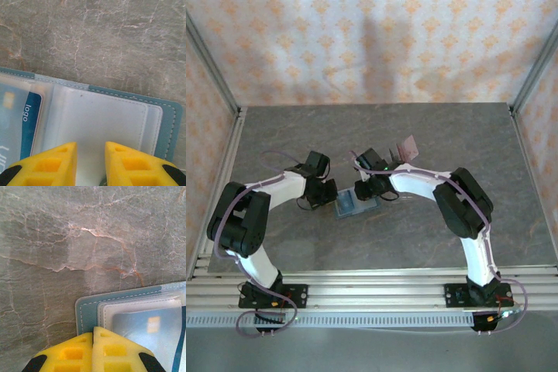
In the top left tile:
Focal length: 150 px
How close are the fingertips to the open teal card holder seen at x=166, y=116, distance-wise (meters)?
About 0.050 m.
